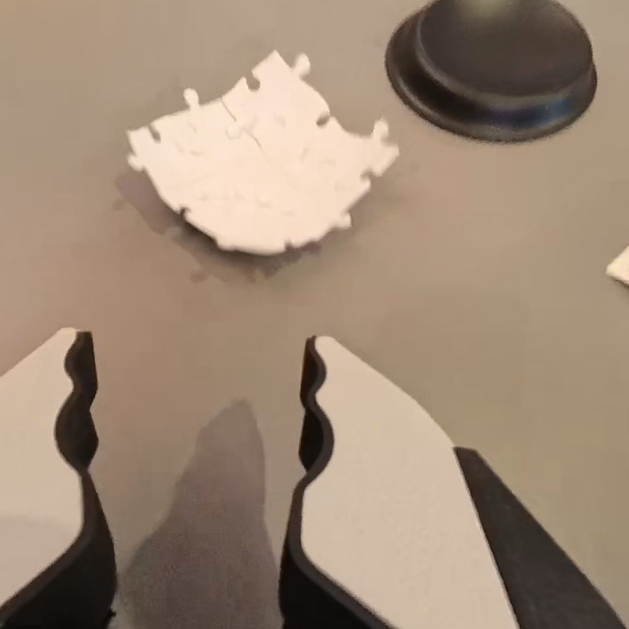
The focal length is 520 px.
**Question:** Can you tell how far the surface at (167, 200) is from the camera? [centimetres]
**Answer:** about 19.9 centimetres

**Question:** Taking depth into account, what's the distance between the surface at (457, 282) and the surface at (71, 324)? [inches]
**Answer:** about 5.8 inches

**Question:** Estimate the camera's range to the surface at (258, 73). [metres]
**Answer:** about 0.232 metres

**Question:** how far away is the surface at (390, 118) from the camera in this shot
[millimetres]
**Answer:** about 256 millimetres

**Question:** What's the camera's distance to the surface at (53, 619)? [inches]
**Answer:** about 2.2 inches

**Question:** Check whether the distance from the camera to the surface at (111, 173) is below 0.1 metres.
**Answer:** no

